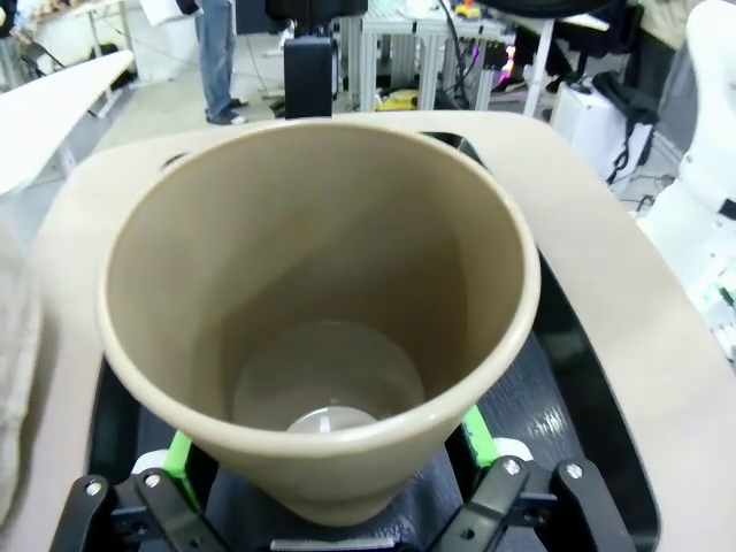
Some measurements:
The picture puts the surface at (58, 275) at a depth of 292 mm.
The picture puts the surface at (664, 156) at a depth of 2248 mm.
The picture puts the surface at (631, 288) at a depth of 296 mm.
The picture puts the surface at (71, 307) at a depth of 270 mm.
